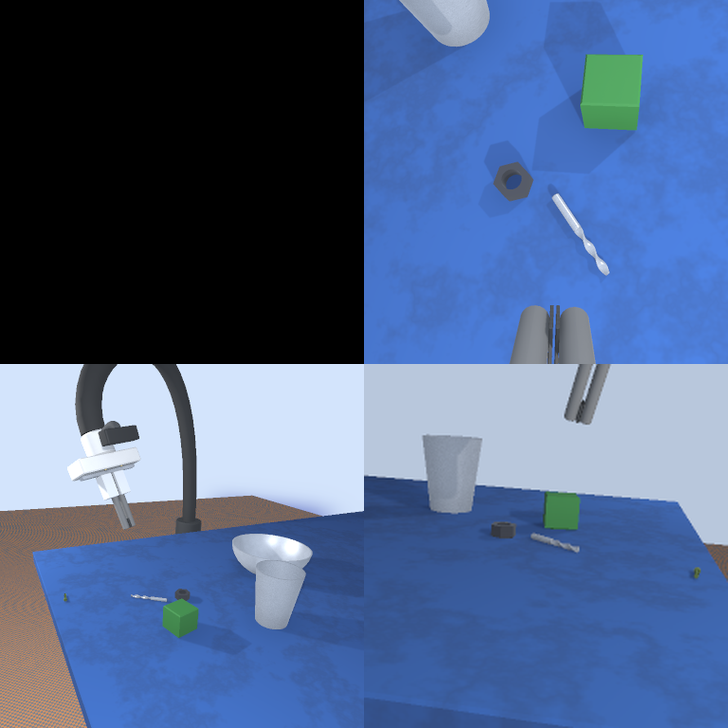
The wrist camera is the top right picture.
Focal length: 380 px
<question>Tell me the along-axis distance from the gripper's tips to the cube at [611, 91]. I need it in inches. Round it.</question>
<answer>5 in</answer>
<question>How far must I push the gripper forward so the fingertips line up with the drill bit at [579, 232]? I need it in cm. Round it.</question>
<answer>14 cm</answer>
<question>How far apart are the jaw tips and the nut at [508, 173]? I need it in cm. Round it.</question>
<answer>17 cm</answer>
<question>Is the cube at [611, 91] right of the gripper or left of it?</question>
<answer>right</answer>
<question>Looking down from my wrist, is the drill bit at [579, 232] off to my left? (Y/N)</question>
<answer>N</answer>
